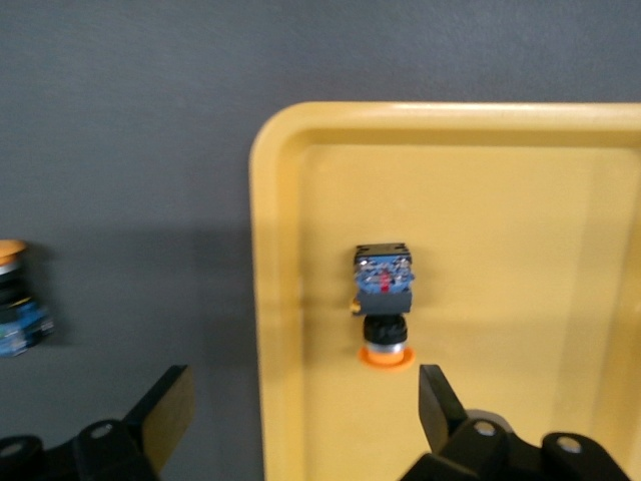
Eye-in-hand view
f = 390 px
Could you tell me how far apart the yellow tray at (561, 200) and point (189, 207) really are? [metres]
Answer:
0.246
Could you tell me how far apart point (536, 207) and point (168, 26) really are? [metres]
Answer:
0.259
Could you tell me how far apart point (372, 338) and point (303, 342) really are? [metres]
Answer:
0.058
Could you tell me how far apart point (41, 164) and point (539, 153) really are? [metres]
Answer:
0.332
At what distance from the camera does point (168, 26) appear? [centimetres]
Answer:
23.9
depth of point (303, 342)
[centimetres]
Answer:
28.2
